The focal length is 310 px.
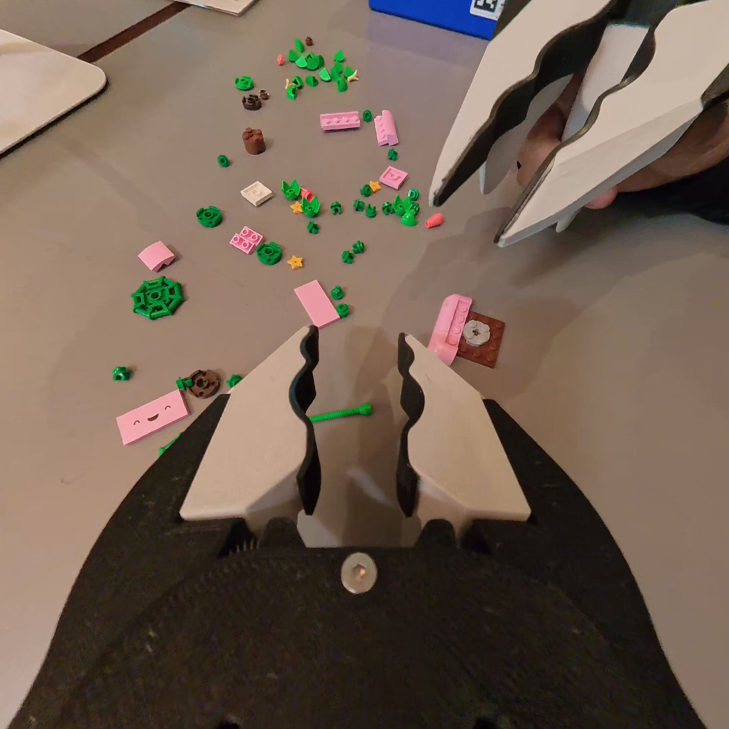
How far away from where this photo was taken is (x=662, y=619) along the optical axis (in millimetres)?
136

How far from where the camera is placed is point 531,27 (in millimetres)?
109

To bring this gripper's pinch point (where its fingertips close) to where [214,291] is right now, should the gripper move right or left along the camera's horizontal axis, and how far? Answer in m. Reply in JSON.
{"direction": "left", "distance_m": 0.095}

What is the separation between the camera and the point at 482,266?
0.210 metres

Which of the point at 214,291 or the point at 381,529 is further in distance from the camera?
the point at 214,291

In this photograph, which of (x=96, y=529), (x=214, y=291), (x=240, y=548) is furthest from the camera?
(x=214, y=291)

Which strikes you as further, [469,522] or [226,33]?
[226,33]

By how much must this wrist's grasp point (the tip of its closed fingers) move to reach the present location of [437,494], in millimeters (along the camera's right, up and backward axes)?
(16, -43, 85)

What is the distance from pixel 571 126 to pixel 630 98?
6.0 cm

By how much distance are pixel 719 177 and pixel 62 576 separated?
46.0 centimetres

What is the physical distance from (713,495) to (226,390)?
0.261m

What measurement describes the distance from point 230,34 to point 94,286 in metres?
0.316

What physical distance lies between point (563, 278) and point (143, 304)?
0.886ft

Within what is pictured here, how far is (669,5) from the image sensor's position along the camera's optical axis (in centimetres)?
11.0

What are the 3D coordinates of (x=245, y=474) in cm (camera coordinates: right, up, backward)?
(-2.7, -2.5, -7.0)

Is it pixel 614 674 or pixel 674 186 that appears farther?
pixel 674 186

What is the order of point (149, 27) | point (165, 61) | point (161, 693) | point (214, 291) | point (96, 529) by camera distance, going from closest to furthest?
point (161, 693) < point (96, 529) < point (214, 291) < point (165, 61) < point (149, 27)

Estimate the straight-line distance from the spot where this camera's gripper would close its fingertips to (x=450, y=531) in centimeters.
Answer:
10.6

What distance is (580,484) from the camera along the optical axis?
0.515ft

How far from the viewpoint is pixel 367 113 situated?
0.865 ft

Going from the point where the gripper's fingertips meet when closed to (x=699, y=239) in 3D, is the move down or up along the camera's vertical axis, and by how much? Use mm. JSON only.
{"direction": "up", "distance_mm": 79}

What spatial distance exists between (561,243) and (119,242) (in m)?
0.307

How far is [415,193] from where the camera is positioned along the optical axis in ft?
0.745

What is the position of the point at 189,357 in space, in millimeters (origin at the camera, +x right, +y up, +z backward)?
(-100, 4, -175)

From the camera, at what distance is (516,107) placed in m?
0.110

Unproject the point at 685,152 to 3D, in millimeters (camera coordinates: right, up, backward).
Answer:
(159, 105, -152)

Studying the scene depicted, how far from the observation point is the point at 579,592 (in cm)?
5.2
